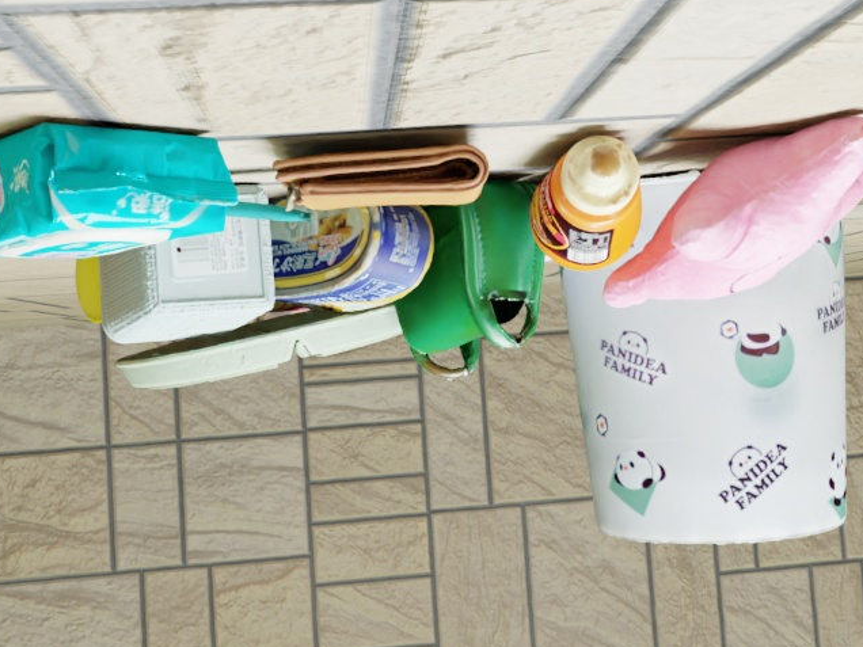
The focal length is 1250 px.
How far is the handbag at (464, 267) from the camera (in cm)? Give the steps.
Endpoints: (472, 202), (472, 370)
True size ≈ 11.1 cm
Size in the image = 370 − 202 = 168 px
Distance = focal length × true size ÷ size in the image = 1250 × 11.1 ÷ 168 = 82.6 cm
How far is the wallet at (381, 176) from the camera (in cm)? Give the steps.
Endpoints: (277, 180), (489, 164)
True size ≈ 11.3 cm
Size in the image = √((489 − 277)² + (180 − 164)²) = 213 px
Distance = focal length × true size ÷ size in the image = 1250 × 11.3 ÷ 213 = 66.3 cm
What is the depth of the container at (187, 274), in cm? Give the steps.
Endpoints: (99, 299), (273, 267)
True size ≈ 11.1 cm
Size in the image = √((273 − 99)² + (299 − 267)²) = 177 px
Distance = focal length × true size ÷ size in the image = 1250 × 11.1 ÷ 177 = 78.4 cm
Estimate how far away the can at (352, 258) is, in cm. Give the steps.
Endpoints: (272, 263), (432, 256)
True size ≈ 10.5 cm
Size in the image = √((432 − 272)² + (263 − 256)²) = 160 px
Distance = focal length × true size ÷ size in the image = 1250 × 10.5 ÷ 160 = 82.0 cm
